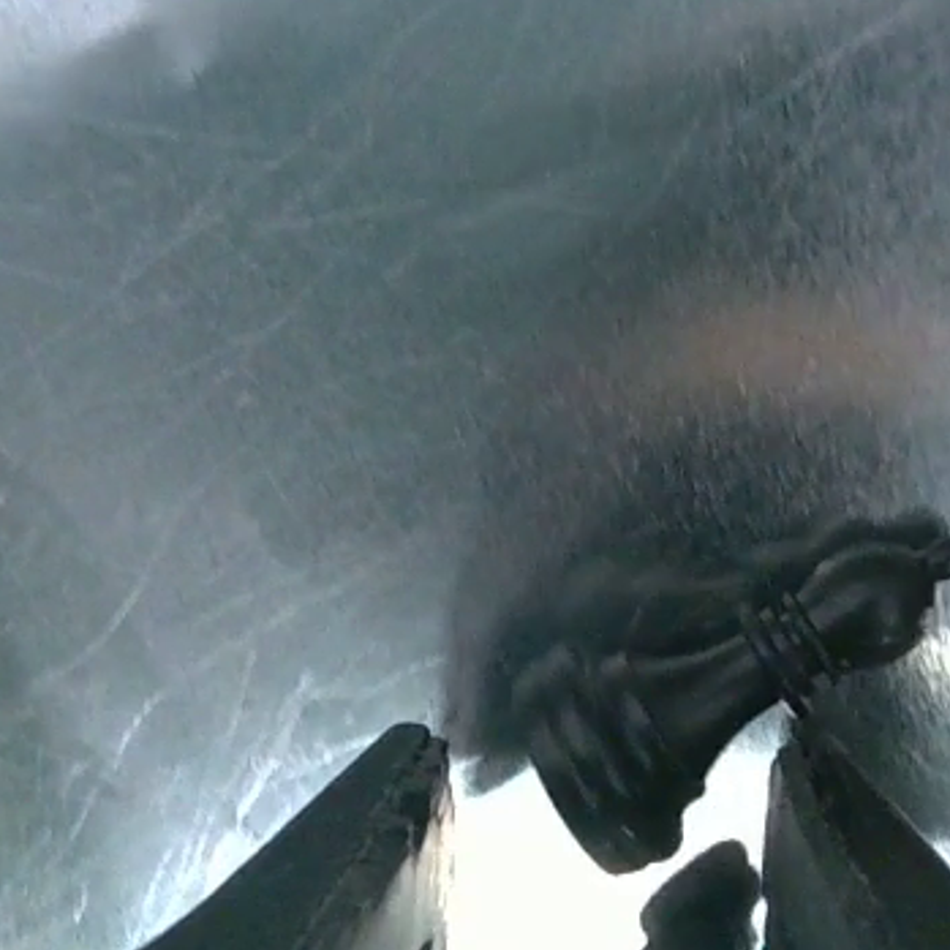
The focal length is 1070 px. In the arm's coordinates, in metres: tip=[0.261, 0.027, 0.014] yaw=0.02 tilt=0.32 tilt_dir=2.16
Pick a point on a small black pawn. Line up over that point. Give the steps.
Small black pawn: pixel (627, 722)
Where the gripper would land: (622, 774)
Error right in the picture ≈ 0.001 m
Error up in the picture ≈ 0.007 m
Picture right, in the arm's axes = (cos(yaw), sin(yaw)) = (cos(0.02), sin(0.02)) = (1.000, 0.020)
Picture up, in the arm's axes = (-sin(yaw), cos(yaw)) = (-0.020, 1.000)
Move = error right × picture right + error up × picture up = 0.001 × (1.000, 0.020) + 0.007 × (-0.020, 1.000) = (0.001, 0.007) m
Goal = tip + move = (0.261, 0.027) + (0.001, 0.007) = (0.262, 0.034) m
Distance to move = √(0.001² + 0.007²) = 0.007 m
Lined up before the move (within 0.02 m)? 0.007 < 0.02, so yes
